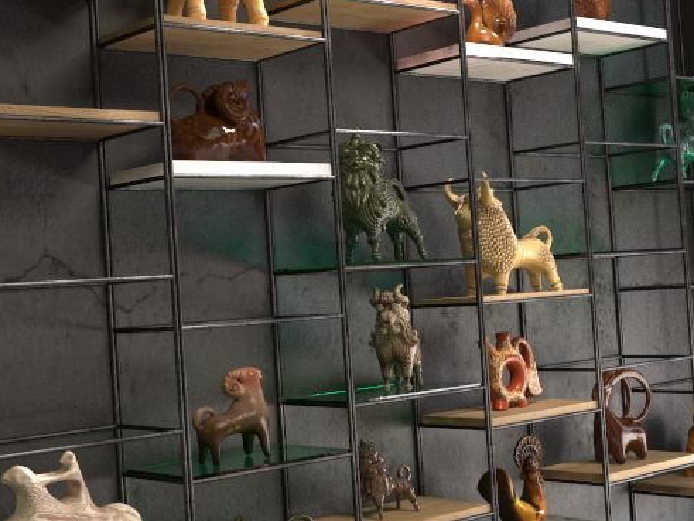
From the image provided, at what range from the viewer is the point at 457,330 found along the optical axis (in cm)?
373

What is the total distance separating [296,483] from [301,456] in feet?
1.08

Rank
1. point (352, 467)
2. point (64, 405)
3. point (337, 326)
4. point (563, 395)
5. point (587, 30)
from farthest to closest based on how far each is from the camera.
point (563, 395), point (587, 30), point (337, 326), point (352, 467), point (64, 405)

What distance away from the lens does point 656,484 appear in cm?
420

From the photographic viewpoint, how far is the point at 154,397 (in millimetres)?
2980

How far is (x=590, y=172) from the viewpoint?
4.22 meters

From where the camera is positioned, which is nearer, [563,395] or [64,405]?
[64,405]

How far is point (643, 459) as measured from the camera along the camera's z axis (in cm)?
400

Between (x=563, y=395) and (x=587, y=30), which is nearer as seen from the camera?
(x=587, y=30)

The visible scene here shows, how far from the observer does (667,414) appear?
443cm

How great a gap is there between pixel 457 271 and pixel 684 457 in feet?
3.21

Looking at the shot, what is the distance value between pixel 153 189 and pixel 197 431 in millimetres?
594

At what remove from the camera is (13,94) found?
2771mm

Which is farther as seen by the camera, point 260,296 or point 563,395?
point 563,395

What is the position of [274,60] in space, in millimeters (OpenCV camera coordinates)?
(-192, -530, 3306)

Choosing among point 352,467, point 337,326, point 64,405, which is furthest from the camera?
point 337,326

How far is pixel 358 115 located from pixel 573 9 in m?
0.76

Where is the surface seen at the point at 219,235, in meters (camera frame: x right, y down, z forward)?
(-0.32, -0.06, 3.14)

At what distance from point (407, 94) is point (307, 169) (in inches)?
29.1

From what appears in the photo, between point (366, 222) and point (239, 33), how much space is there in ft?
2.05

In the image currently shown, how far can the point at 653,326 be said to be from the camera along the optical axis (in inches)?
174

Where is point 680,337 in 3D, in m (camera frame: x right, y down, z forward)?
(1.17, 0.27, 4.52)

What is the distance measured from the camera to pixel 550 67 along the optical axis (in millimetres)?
3742
